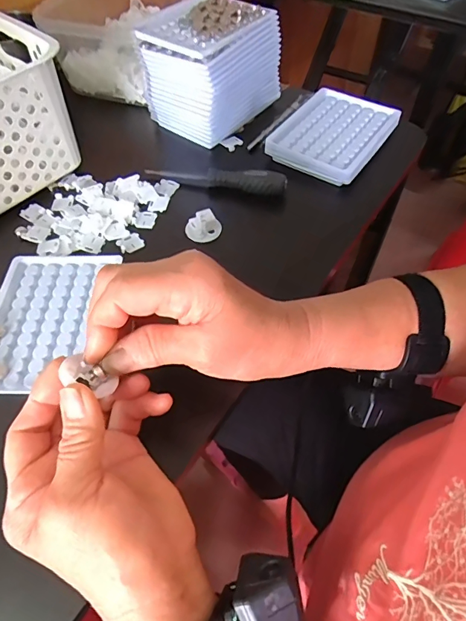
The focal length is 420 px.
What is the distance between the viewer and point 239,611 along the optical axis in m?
0.204

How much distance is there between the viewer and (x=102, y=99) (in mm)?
535

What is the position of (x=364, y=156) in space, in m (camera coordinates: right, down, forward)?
(0.136, -0.160, 0.435)

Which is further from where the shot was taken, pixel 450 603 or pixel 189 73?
pixel 189 73

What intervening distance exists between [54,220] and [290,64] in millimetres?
974

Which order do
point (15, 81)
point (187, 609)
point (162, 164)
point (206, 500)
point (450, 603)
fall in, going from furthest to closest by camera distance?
point (206, 500)
point (162, 164)
point (15, 81)
point (187, 609)
point (450, 603)

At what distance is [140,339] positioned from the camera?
0.792 feet

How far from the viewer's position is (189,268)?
0.223 meters

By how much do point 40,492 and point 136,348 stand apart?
0.088 m

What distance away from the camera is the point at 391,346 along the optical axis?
285 mm

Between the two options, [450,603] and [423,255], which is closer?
[450,603]

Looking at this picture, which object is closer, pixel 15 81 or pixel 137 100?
pixel 15 81

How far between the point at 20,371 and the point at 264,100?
0.393 meters

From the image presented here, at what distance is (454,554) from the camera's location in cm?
20.2

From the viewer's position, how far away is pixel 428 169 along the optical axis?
158.9cm

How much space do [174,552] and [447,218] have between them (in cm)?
157.0

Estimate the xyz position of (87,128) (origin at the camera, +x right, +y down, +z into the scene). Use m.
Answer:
(-0.192, -0.240, 0.552)

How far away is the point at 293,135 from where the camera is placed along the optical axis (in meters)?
0.449

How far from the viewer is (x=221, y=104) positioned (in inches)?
16.54

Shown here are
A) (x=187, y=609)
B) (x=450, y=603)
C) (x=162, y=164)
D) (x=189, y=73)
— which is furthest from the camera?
(x=162, y=164)

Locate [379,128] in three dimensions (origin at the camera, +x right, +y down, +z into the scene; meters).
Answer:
(0.160, -0.199, 0.458)

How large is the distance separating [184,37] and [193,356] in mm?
342

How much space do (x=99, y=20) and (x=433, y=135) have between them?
49.17 inches
